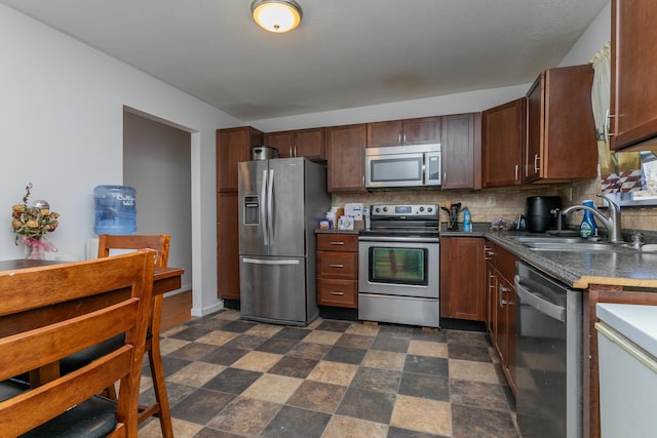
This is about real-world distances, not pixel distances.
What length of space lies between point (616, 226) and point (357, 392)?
179 centimetres

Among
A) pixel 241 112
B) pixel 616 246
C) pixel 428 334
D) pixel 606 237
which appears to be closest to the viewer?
pixel 616 246

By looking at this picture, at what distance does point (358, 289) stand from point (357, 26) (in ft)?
7.59

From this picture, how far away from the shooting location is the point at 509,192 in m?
3.24

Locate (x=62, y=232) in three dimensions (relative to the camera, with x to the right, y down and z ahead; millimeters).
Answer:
(-1927, 97, 2193)

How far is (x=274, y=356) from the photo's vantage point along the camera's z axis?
7.93ft

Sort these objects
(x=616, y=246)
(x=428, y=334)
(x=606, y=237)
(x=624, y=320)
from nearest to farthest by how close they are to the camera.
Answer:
(x=624, y=320), (x=616, y=246), (x=606, y=237), (x=428, y=334)

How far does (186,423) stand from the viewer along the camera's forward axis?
5.32ft

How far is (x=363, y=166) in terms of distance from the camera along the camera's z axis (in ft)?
11.1

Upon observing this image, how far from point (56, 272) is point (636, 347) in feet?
4.04

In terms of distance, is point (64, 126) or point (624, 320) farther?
point (64, 126)

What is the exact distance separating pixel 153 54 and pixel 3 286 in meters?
2.63

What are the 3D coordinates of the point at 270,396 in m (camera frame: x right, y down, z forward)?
(-0.36, 1.09, 1.87)

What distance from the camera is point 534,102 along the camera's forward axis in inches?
91.0

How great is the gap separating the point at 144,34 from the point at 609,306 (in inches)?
118

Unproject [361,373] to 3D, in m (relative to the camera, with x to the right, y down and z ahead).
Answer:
(0.23, 1.09, 2.13)

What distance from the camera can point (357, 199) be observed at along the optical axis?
3.76 metres

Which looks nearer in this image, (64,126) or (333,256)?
(64,126)

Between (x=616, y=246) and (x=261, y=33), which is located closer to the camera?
(x=616, y=246)

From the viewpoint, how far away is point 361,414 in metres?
1.68

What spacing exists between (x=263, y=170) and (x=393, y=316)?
1991 millimetres

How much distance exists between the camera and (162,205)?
4184 mm

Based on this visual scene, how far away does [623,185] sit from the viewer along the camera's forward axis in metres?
1.79
